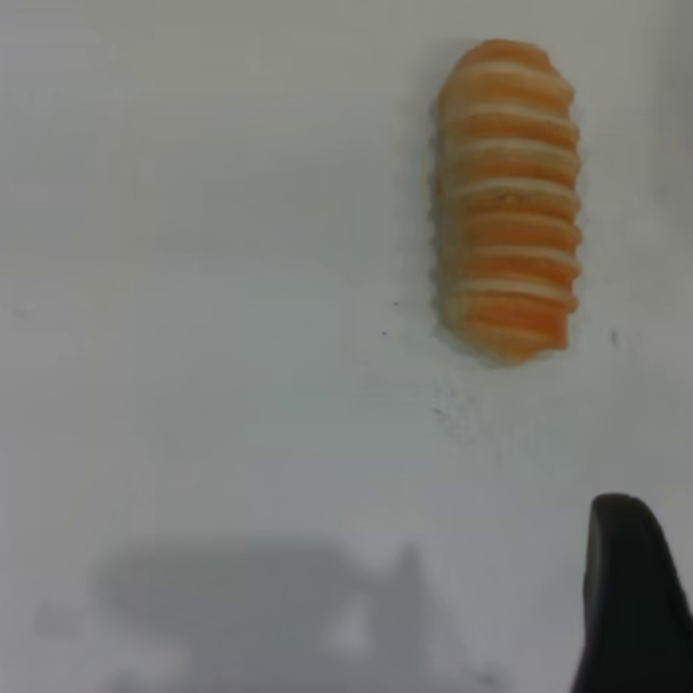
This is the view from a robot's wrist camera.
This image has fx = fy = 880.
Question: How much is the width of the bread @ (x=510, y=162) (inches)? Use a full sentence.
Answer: Edge to edge, the bread @ (x=510, y=162) spans 2.4 in.

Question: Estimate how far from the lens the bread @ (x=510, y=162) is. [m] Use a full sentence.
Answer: Relative to the camera, the bread @ (x=510, y=162) sits at a depth of 0.383 m.

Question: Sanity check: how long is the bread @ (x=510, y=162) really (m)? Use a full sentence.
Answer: Taking its longest dimension, the bread @ (x=510, y=162) measures about 0.148 m.

